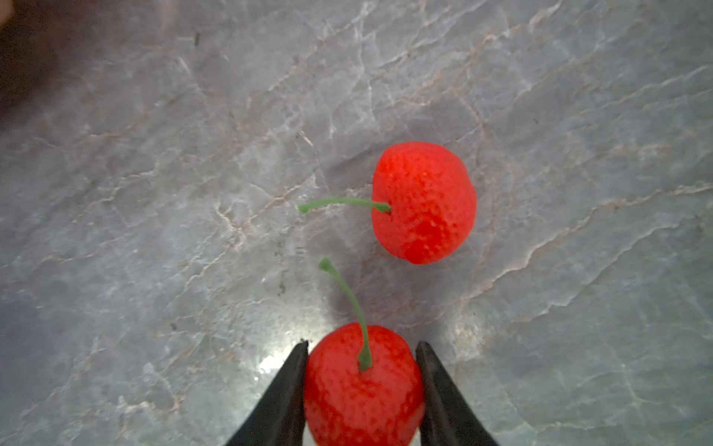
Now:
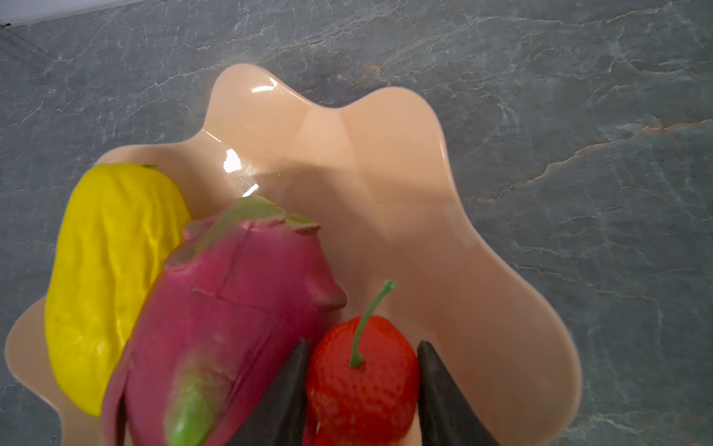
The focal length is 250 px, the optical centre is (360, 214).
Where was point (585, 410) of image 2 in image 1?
out of view
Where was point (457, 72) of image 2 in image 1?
out of view
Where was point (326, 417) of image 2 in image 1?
moved
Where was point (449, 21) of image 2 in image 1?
out of view
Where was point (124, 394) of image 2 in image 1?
out of view
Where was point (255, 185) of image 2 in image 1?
out of view
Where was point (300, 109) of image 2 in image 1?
out of view
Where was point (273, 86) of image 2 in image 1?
out of view
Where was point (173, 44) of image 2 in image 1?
out of view
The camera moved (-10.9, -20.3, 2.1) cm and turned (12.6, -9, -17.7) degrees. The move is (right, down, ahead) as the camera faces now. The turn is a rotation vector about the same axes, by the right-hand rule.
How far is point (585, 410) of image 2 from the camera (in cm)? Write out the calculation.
Match in image 1: out of view, so can't triangulate
Depth ≈ 12.1 cm
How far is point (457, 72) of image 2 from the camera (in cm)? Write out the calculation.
Match in image 1: out of view, so can't triangulate
Depth ≈ 17.3 cm
